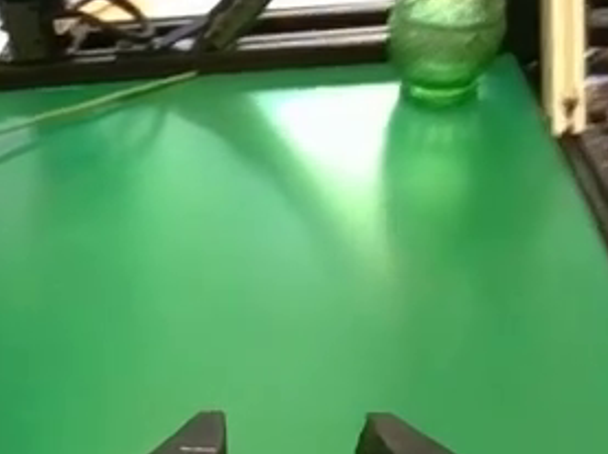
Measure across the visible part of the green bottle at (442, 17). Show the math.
Real size ≈ 7.4 cm
Edges: (389, 17), (505, 17)
Apparent size = 505 - 389 = 116 px
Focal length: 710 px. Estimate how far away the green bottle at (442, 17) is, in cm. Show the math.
Depth = focal length * real size / apparent size = 710 * 7.4 / 116 = 45.3 cm
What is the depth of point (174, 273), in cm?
39.9
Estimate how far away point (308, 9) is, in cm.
57.1
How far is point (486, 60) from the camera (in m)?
0.47
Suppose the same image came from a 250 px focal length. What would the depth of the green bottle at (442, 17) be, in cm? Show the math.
Depth = focal length * real size / apparent size = 250 * 7.4 / 116 = 15.9 cm
